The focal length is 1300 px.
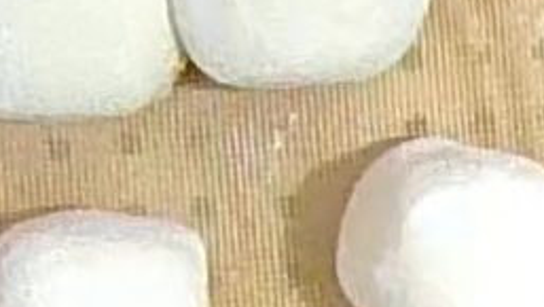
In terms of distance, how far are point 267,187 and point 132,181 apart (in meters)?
0.04

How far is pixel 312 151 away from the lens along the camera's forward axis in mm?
376

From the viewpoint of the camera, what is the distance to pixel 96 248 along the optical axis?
0.33 m

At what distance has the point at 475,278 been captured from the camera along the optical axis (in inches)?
12.73

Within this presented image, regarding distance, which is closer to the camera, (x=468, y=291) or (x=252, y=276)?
(x=468, y=291)

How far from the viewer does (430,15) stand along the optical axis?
0.38 m

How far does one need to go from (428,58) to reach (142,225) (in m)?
0.10

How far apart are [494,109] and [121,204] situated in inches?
4.41

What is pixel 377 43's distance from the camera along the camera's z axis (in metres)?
0.34

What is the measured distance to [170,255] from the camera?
1.115 feet

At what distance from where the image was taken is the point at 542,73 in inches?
14.89

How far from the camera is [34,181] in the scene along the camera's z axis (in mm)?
381

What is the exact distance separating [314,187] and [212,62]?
5.8cm

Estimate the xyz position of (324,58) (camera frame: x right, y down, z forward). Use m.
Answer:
(0.014, -0.024, 0.333)

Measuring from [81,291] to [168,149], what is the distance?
0.226ft

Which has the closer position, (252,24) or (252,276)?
(252,24)

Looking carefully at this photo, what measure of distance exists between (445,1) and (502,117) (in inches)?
1.50

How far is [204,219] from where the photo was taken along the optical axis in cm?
38.0

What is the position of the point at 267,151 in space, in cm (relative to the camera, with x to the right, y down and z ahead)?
(-0.1, -0.1, 37.7)

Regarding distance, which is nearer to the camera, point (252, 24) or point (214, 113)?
point (252, 24)

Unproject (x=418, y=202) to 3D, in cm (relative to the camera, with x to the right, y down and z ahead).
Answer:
(3.6, 1.2, 32.1)
